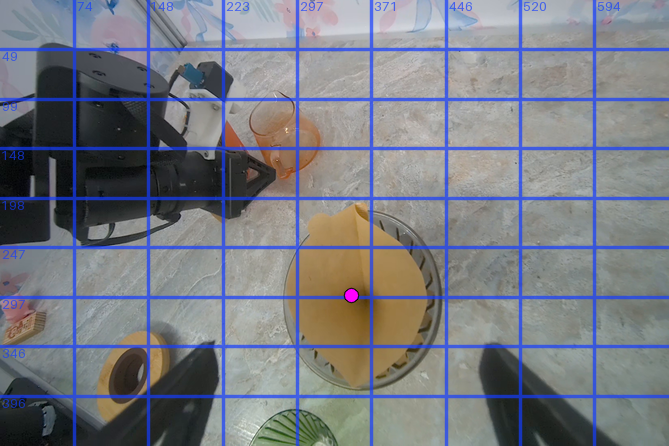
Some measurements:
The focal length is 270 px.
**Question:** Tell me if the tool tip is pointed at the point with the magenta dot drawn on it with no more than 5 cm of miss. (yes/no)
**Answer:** No.

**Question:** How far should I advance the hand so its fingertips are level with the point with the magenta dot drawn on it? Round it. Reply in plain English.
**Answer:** 12 cm.

